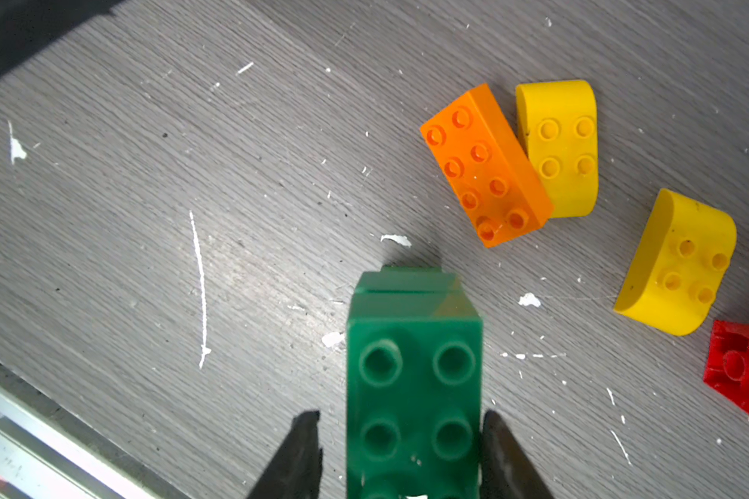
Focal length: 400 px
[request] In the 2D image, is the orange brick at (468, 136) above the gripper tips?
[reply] yep
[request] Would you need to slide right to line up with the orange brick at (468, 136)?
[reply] yep
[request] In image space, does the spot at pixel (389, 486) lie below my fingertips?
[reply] yep
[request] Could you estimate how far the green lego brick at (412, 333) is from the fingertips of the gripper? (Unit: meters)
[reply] 0.024
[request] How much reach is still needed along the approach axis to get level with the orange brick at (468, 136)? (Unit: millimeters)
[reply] 108
